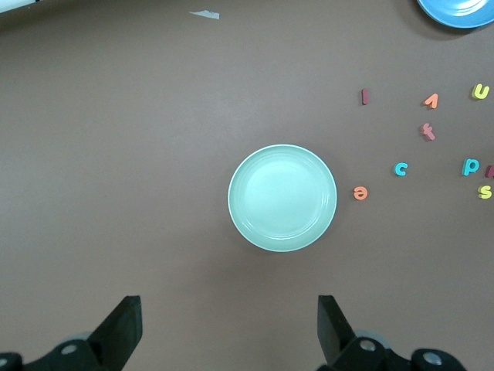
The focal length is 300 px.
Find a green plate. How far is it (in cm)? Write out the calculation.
Pixel: (282, 191)
Endpoints: (228, 198), (336, 198)
Size in the image = 336 - 228 = 108 px
Physical size ~ 19.7 cm
Depth = focal length * physical size / size in the image = 300 * 19.7 / 108 = 54.7 cm
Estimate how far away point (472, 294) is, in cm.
58.7
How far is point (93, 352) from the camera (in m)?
0.10
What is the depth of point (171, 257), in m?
0.58
